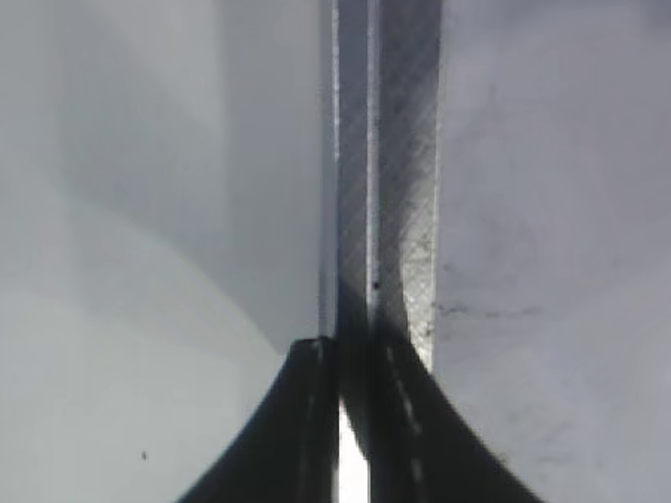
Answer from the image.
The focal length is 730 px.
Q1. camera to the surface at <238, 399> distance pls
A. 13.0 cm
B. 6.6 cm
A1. A

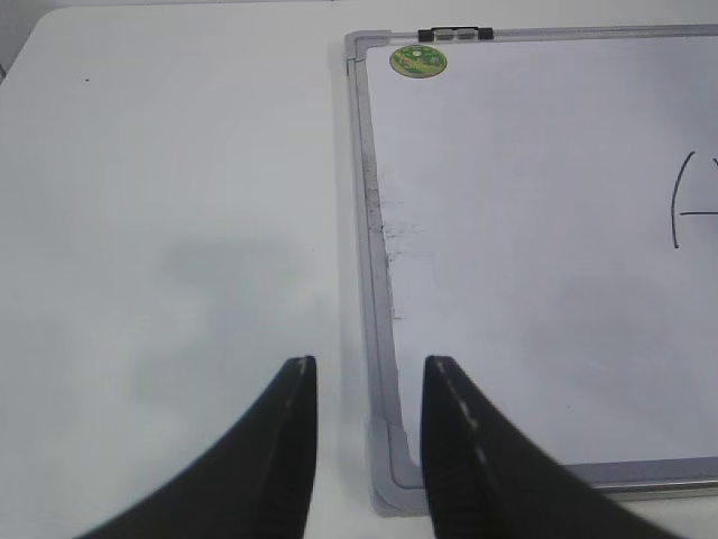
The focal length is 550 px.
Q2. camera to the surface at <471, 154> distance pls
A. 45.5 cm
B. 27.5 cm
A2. A

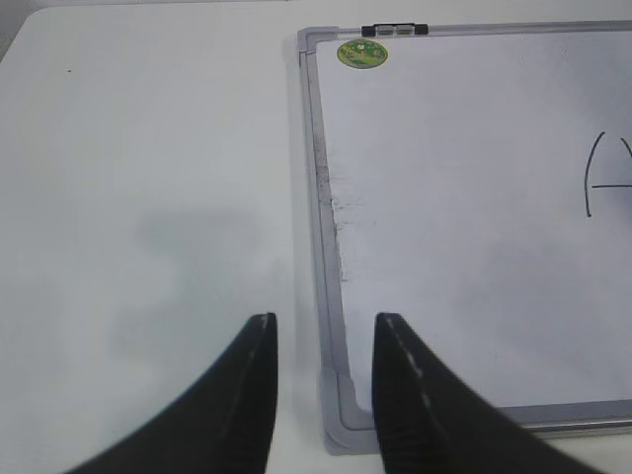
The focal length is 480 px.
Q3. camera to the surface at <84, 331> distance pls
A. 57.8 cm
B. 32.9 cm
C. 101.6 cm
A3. B

